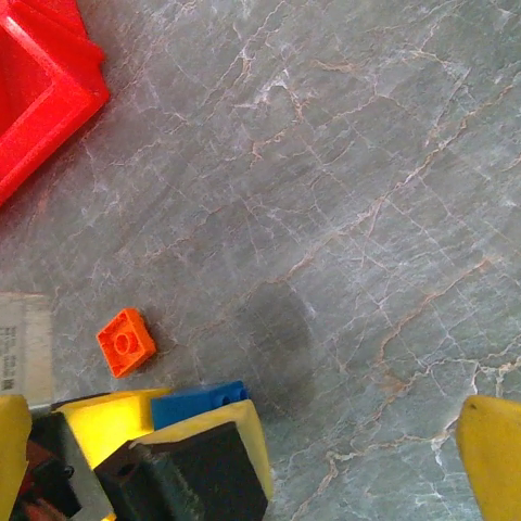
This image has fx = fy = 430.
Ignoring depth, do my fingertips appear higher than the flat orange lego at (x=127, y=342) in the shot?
No.
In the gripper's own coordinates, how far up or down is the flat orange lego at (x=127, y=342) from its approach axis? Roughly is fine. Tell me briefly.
You'd move 4 inches down.
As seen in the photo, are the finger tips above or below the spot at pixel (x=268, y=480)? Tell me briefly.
In the photo, the finger tips are above the spot at pixel (x=268, y=480).
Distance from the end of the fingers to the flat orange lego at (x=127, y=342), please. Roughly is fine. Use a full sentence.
The flat orange lego at (x=127, y=342) lies roughly 7 inches from the fingertips.
